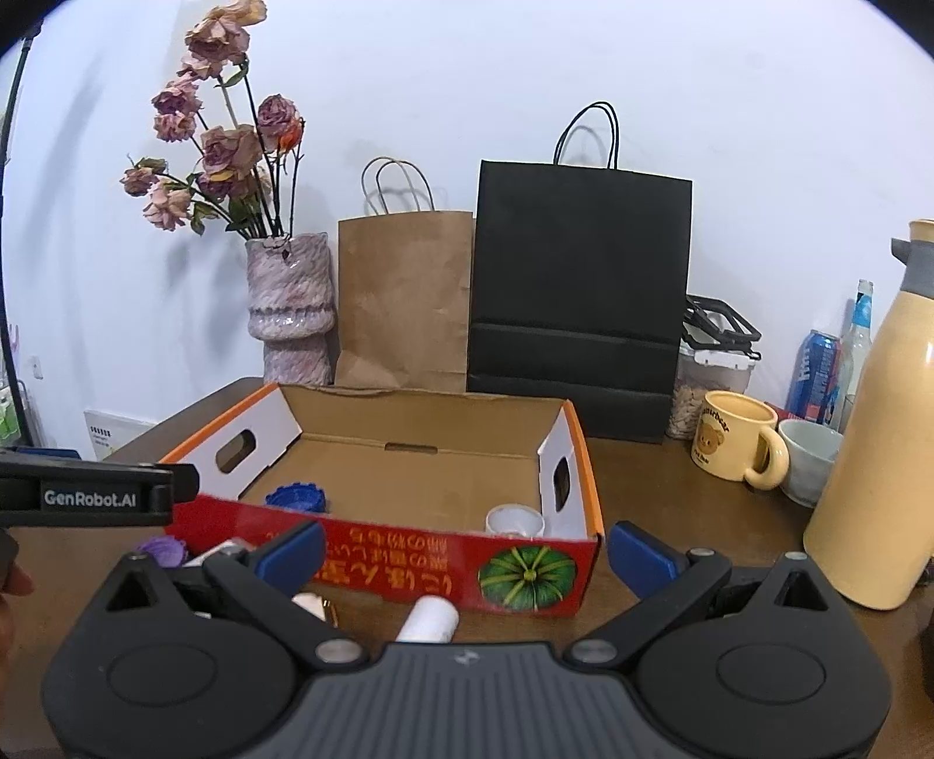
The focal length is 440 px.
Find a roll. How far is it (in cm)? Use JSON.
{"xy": [515, 521], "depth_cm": 33.6}
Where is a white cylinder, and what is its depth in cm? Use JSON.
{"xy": [428, 622], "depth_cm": 22.9}
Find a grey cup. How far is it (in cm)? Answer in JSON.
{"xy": [813, 462], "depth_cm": 34.6}
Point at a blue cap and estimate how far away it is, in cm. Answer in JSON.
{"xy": [296, 498], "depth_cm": 35.0}
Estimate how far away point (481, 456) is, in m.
0.47
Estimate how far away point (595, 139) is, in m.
0.49
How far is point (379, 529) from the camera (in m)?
0.24
